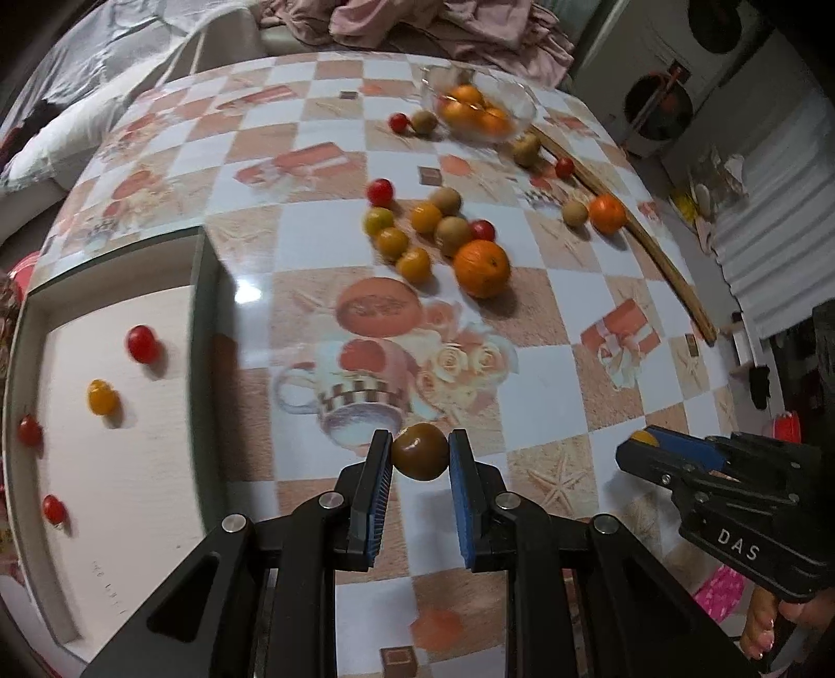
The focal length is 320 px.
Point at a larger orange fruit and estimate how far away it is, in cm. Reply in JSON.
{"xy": [482, 267], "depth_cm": 18.6}
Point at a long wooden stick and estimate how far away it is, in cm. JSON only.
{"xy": [587, 177], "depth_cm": 28.3}
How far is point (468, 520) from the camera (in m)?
0.071
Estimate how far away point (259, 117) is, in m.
0.241
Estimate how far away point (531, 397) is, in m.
0.195
